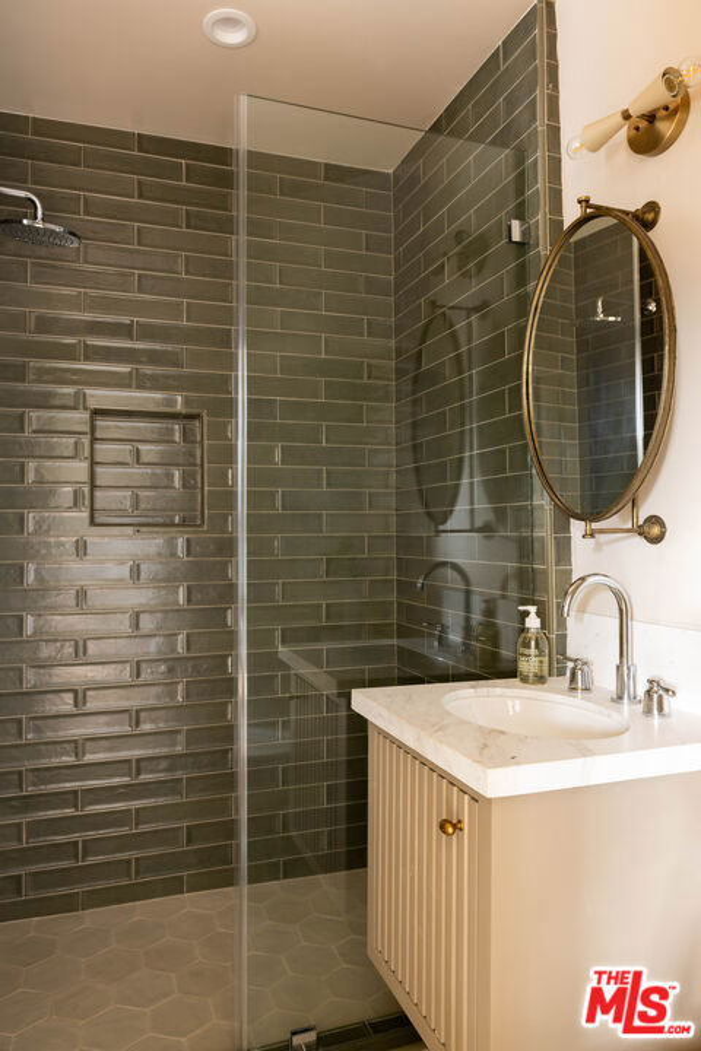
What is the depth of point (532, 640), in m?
1.73
